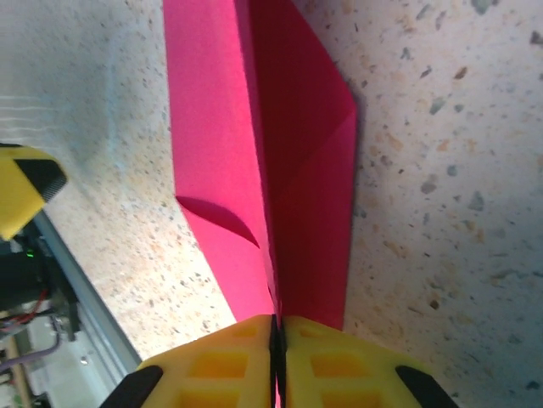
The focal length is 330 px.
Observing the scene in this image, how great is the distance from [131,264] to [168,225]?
6.8 centimetres

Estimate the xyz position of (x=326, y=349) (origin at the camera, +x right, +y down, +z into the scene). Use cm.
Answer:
(1.1, 3.0, 6.9)

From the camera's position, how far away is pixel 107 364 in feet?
1.014

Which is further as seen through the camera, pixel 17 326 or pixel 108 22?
pixel 17 326

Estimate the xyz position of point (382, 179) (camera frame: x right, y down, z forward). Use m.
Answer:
(0.026, -0.007, 0.079)

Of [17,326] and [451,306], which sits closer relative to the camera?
[451,306]

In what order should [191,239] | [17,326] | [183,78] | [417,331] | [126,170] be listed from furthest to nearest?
[17,326], [126,170], [191,239], [183,78], [417,331]

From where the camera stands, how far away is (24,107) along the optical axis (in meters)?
0.340

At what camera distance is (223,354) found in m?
0.069

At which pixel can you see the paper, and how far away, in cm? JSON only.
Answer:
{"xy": [213, 127], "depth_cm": 11.8}

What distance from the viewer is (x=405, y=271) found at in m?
0.080

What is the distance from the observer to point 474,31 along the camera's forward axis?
2.37 inches

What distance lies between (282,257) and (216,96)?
5.9cm

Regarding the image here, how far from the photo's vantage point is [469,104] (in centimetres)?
6.3

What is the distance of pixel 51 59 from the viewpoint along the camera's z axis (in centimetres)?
24.2

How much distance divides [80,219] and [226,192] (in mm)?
211

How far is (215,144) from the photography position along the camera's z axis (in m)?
0.119

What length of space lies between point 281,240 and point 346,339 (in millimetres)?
30
